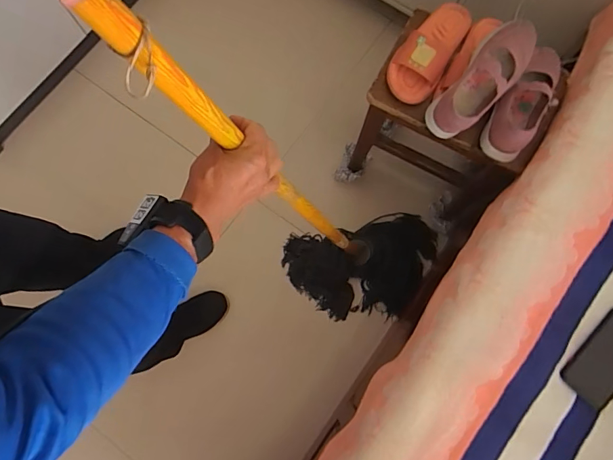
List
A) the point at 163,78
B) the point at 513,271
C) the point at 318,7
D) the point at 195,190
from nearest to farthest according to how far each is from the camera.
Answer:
1. the point at 163,78
2. the point at 195,190
3. the point at 513,271
4. the point at 318,7

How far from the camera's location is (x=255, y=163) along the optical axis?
1.435ft

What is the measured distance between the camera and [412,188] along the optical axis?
1.63 meters

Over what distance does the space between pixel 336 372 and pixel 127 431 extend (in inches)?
24.61

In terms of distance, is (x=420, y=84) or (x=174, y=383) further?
(x=174, y=383)

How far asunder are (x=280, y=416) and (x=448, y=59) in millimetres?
1008

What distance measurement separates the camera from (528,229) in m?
0.73

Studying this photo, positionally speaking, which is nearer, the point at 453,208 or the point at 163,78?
the point at 163,78

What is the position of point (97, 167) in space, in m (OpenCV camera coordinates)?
(-0.780, -0.233, 1.528)

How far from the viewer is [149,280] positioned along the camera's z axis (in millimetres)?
360

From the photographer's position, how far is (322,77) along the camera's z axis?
162.7 centimetres

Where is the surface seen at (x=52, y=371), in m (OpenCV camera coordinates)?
(-0.178, 0.099, 0.287)

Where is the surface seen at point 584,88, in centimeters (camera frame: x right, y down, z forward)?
(52.0, -26.6, 79.8)

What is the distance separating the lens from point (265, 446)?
46.13 inches

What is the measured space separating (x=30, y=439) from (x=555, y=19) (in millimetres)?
1235

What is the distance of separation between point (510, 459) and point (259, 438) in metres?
0.73

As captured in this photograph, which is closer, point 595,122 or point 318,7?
point 595,122

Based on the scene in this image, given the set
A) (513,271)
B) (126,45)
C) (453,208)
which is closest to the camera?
(126,45)

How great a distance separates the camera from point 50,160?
58.30 inches

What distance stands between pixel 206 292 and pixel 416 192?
0.89 meters

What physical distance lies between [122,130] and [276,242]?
0.73 m

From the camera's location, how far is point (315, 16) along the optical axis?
1.54 metres

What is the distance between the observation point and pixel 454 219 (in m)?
1.22
